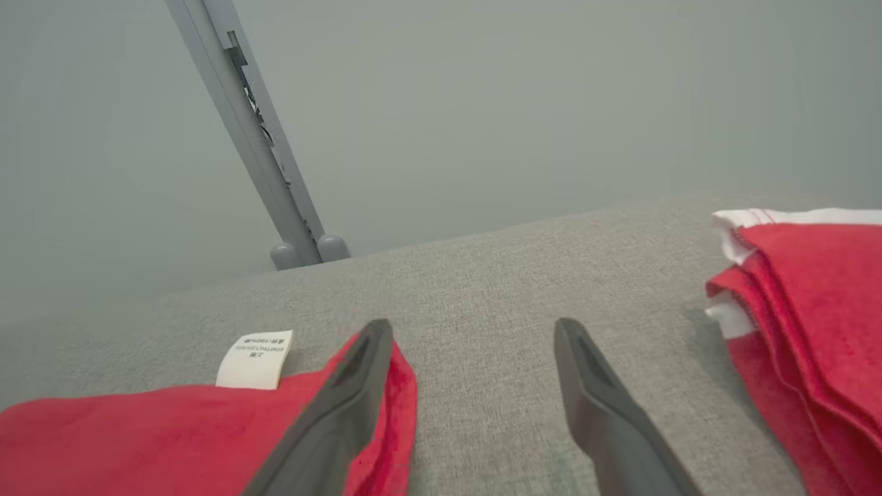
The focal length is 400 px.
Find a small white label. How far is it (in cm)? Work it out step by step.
Pixel: (249, 370)
Opposite edges: (224, 356), (284, 360)
Size in pixels = √((284 − 224)² + (360 − 356)²) = 60 px
Physical size ≈ 2.7 cm
Depth = focal length × physical size / size in pixels = 400 × 2.7 / 60 = 18.0 cm
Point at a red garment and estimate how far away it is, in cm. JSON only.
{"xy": [103, 475], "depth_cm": 13.7}
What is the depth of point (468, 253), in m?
0.27
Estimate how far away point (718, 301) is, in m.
0.15
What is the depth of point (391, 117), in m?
0.49
